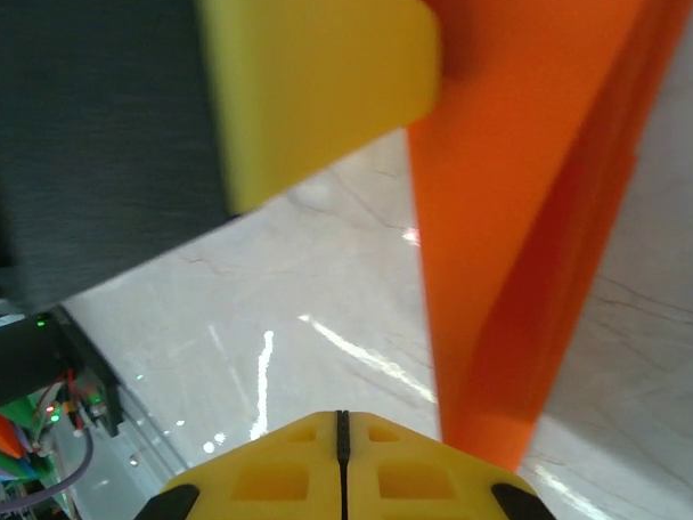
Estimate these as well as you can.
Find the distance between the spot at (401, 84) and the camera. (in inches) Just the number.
2.6

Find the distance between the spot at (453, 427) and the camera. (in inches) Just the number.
4.4

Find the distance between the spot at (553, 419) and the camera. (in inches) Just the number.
3.7

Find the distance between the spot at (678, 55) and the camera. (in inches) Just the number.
2.5

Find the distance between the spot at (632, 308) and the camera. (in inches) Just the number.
3.1

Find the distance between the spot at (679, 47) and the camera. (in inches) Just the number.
2.5

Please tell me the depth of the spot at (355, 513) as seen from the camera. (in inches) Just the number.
2.2

